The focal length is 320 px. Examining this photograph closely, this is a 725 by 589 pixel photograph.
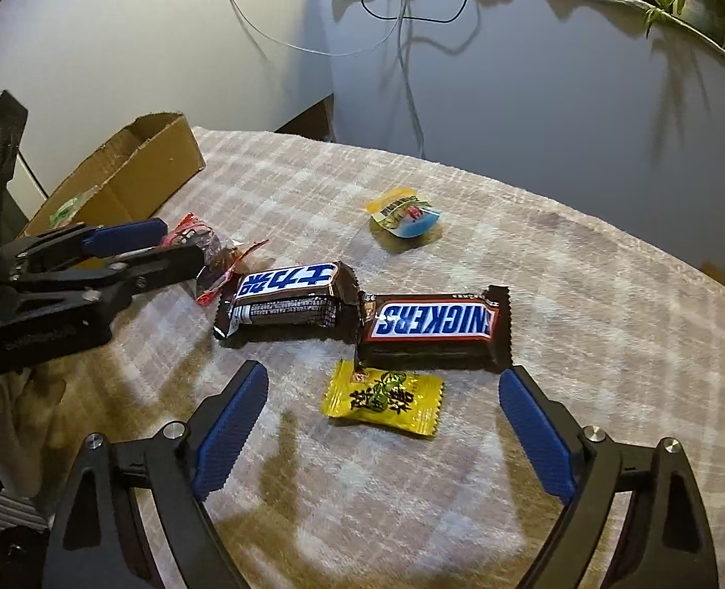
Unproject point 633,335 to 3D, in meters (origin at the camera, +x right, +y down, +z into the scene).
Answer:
(0.150, 0.025, 0.126)

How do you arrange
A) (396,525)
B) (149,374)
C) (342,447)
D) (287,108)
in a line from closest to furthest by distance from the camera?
(396,525) < (342,447) < (149,374) < (287,108)

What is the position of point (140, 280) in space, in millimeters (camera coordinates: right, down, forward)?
(-96, -5, 112)

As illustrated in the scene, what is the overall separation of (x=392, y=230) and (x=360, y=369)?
7.7 centimetres

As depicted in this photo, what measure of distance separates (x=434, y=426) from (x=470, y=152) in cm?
61.5

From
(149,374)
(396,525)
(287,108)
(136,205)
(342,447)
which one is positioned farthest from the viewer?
(287,108)

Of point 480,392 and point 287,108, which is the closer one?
point 480,392

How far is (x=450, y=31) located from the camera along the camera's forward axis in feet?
1.31

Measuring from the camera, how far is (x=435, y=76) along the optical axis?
0.49 m

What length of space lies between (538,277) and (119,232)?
252 mm

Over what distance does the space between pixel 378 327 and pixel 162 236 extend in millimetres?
157

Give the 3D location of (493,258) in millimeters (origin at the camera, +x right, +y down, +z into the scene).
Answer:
(75, -20, 168)

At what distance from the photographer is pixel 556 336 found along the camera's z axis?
0.14 m

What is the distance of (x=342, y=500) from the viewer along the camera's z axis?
0.11m

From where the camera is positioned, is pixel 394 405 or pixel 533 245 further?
pixel 533 245

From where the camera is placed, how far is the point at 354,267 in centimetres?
17.9

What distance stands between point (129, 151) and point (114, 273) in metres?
0.35

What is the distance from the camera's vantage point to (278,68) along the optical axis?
0.49 meters

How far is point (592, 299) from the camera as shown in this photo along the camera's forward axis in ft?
0.47

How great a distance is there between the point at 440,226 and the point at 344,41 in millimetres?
608

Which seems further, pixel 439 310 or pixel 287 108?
pixel 287 108

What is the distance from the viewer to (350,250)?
0.609 feet

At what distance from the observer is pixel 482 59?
0.41m
